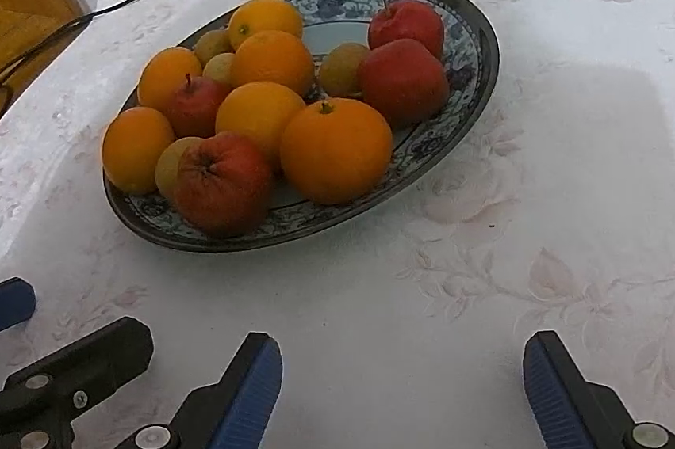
**Question:** Edge to edge, how wide is the orange at (x=335, y=150)?
**Answer:** 35 millimeters.

**Question:** In the actual world, the blue patterned plate at (x=335, y=6) is how far from the orange at (x=335, y=150)?
**Answer:** 139 millimeters.

